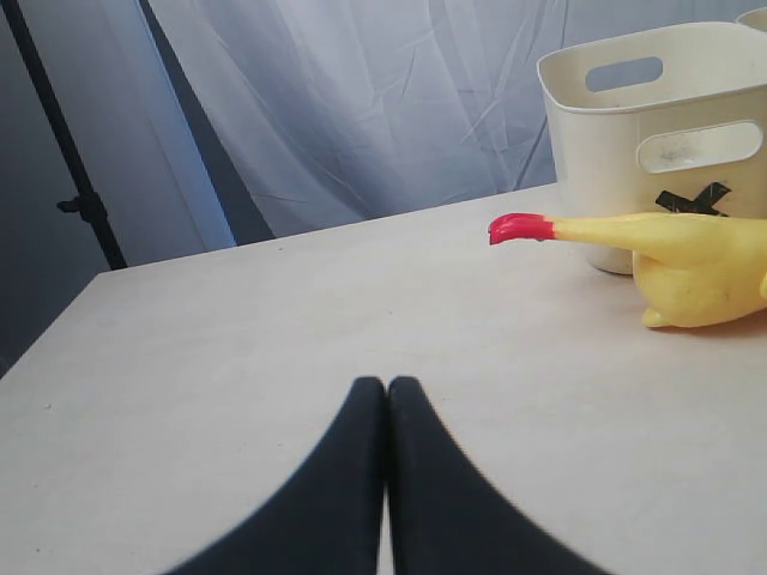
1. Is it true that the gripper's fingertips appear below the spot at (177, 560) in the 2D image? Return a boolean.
false
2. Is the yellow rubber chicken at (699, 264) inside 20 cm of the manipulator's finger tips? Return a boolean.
false
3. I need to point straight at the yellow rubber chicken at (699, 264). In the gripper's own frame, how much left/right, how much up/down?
right: 20.1 cm; down: 6.4 cm
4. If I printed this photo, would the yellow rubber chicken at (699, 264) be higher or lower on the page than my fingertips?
higher
